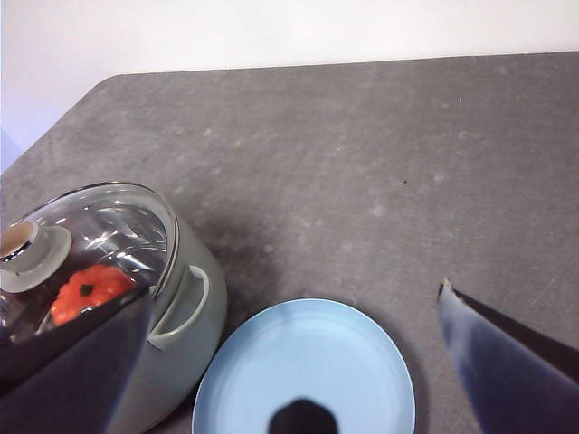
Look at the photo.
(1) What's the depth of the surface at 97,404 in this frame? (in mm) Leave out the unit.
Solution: 97
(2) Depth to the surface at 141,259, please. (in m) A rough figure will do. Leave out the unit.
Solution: 0.49
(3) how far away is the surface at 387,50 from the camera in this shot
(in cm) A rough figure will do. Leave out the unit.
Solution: 71
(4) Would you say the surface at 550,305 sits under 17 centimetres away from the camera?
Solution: no
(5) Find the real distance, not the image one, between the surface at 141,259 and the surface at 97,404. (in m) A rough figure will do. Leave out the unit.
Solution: 0.42
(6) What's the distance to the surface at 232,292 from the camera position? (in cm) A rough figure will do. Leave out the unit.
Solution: 49
